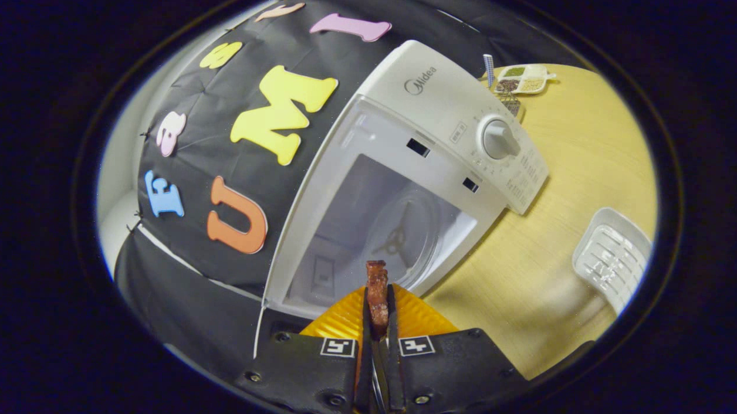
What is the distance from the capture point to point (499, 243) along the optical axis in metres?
0.211

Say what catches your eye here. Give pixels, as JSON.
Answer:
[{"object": "glass turntable", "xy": [406, 231]}]

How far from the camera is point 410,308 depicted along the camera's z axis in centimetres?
9.8

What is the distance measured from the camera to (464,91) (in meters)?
0.100

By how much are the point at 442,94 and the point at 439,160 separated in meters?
0.065

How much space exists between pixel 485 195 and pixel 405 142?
0.115m

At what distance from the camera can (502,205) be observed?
0.618 feet

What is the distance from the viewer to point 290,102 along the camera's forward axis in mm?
489

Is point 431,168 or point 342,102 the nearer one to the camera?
point 431,168

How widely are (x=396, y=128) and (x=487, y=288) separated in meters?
0.247

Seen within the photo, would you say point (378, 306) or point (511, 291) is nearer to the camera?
point (378, 306)

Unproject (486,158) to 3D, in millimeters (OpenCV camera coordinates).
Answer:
(103, -49, 136)

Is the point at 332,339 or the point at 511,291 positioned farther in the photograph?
the point at 511,291

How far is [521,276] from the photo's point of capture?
0.155 metres

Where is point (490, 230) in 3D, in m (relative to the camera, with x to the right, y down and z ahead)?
(0.181, 0.038, 0.233)

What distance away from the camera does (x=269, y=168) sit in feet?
1.854

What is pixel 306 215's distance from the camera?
0.519ft

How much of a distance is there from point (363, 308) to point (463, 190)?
0.149 meters
